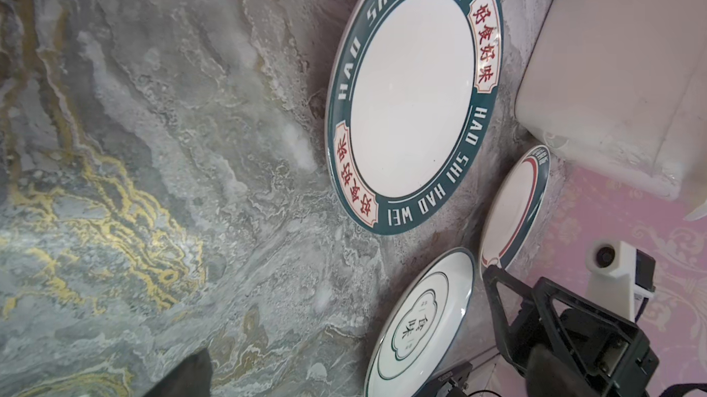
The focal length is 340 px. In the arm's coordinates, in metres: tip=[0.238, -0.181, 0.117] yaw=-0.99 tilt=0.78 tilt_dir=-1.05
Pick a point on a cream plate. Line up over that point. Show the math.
Cream plate: pixel (418, 335)
Spot straight below the gripper: (204, 207)
Error right in the picture ≈ 0.174 m
Error up in the picture ≈ -0.236 m
Picture right, in the arm's axes = (cos(yaw), sin(yaw)) = (cos(-0.99), sin(-0.99)) = (0.549, -0.836)
Picture up, in the arm's axes = (-sin(yaw), cos(yaw)) = (0.836, 0.549)
Move = error right × picture right + error up × picture up = 0.174 × (0.549, -0.836) + (-0.236) × (0.836, 0.549) = (-0.102, -0.275) m
Goal = tip + move = (0.238, -0.181) + (-0.102, -0.275) = (0.136, -0.456) m
Length of the move = √((-0.102)² + (-0.275)²) = 0.293 m
Already lined up (within 0.02 m)? 0.293 ≥ 0.02, so no
